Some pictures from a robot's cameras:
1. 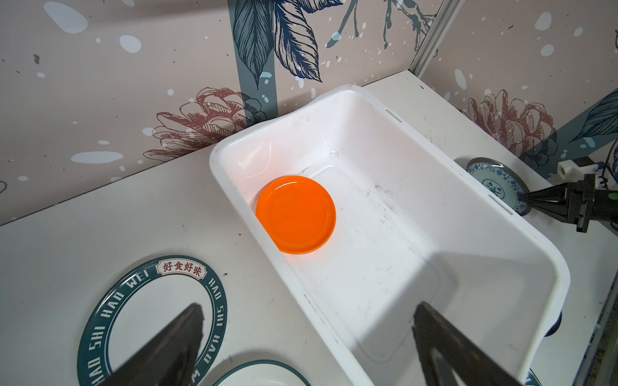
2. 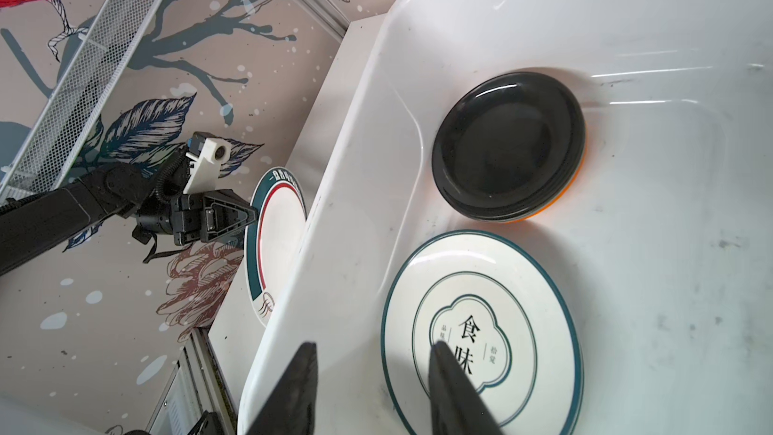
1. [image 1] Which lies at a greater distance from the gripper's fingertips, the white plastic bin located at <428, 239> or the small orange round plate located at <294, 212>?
white plastic bin
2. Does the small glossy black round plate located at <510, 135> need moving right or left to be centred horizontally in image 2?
left
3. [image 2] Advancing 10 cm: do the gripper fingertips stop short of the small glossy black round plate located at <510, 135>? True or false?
true
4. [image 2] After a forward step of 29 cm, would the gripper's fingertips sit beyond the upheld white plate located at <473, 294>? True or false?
true
